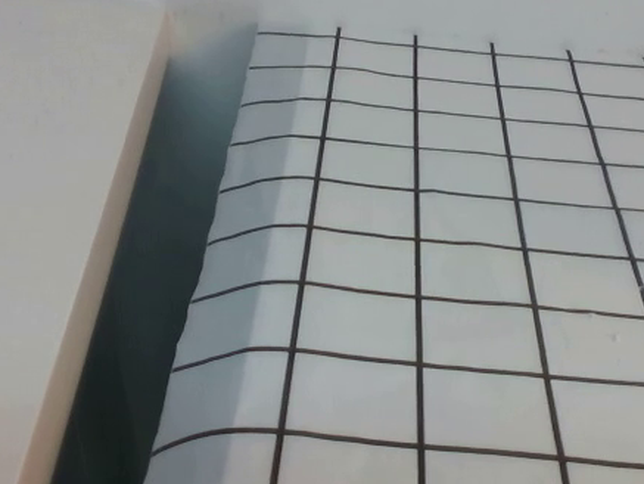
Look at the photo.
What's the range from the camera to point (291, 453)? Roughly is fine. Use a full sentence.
In this image, the depth of point (291, 453) is roughly 0.35 meters.
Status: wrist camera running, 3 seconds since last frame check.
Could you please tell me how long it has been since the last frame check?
It has been 3 seconds since the last frame check.
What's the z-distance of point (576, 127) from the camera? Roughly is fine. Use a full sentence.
The depth of point (576, 127) is 0.56 meters.
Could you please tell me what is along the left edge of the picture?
It is a pale, flat slab-like object with a beige edge.
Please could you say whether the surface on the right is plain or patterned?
Patterned with dark grid lines
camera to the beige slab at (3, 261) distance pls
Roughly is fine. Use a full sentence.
From the lens, the beige slab at (3, 261) is about 0.40 meters away.
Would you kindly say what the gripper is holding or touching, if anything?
No gripper is visible in the photo, so nothing can be seen being held or touched.
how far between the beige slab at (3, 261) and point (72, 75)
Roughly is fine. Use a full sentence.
The segment joining the beige slab at (3, 261) and point (72, 75) has a length of 0.16 meters.
